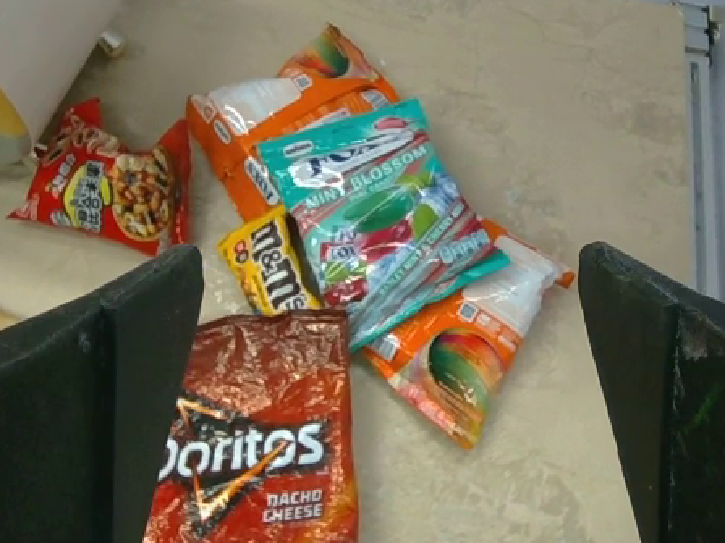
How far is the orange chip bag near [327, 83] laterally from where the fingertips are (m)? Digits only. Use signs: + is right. -0.054
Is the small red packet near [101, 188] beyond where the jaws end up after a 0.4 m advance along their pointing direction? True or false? False
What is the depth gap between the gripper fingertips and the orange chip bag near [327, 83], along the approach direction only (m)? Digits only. 0.320
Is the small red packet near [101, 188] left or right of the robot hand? left
